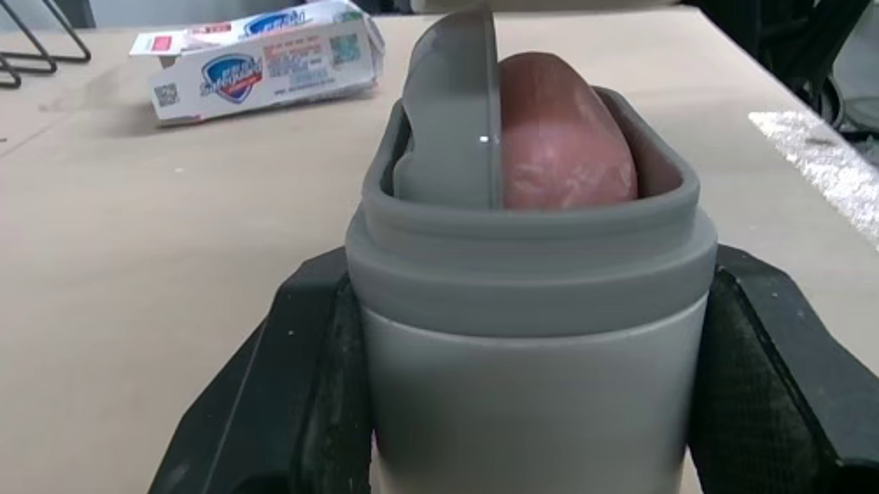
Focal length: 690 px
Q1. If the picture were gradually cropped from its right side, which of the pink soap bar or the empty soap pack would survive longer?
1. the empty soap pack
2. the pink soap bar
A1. 1. the empty soap pack

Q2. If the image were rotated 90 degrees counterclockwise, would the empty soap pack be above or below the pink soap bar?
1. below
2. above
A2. 1. below

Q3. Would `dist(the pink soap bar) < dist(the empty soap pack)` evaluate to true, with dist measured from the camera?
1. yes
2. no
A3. 1. yes

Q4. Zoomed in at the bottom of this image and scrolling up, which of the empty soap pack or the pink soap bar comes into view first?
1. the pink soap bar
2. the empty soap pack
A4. 1. the pink soap bar

